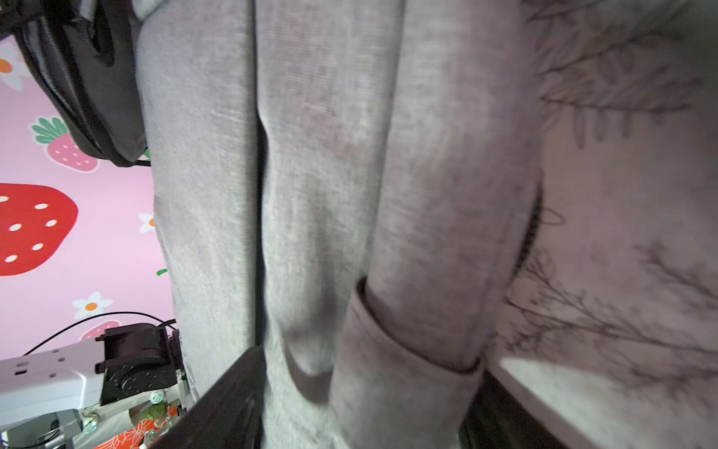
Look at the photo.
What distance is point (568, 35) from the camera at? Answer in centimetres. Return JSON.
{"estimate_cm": 6.3}
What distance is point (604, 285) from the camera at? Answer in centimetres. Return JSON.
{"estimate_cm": 6.6}
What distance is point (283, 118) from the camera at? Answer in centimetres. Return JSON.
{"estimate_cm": 8.0}
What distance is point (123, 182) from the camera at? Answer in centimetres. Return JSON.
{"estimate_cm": 53.7}
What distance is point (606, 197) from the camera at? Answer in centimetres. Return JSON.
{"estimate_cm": 6.3}
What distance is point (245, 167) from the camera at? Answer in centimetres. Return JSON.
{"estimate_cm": 8.8}
